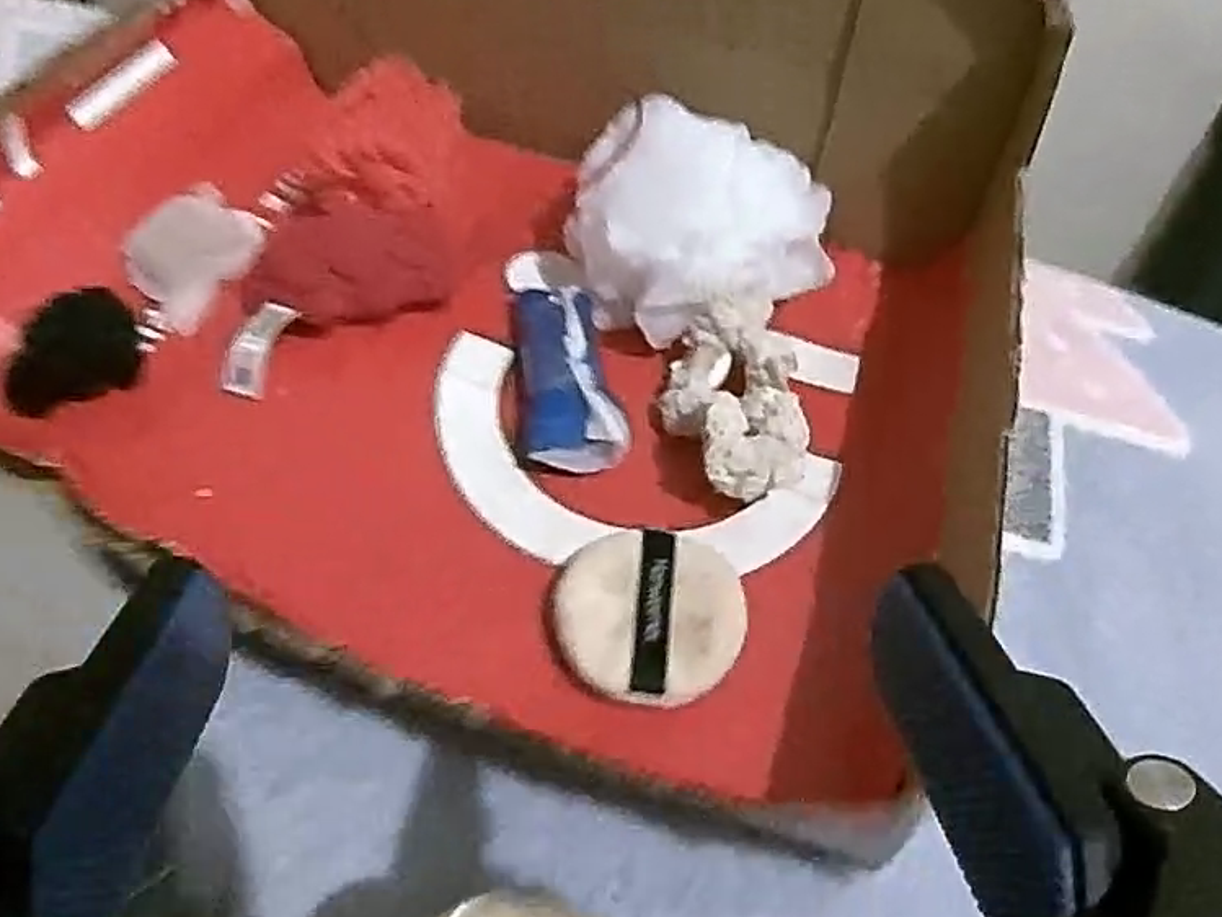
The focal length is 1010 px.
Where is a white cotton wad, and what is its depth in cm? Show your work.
Position in the image: (682, 214)
Edge pixels: (571, 254), (803, 165)
Span in pixels = sqrt((803 - 571)**2 + (254 - 165)**2) = 248 px
Real span ~ 8.6 cm
Distance from the camera = focal length * real span / span in pixels = 1010 * 8.6 / 248 = 35.0 cm
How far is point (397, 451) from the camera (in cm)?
31.4
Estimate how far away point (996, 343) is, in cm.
28.0
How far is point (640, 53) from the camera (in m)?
0.397
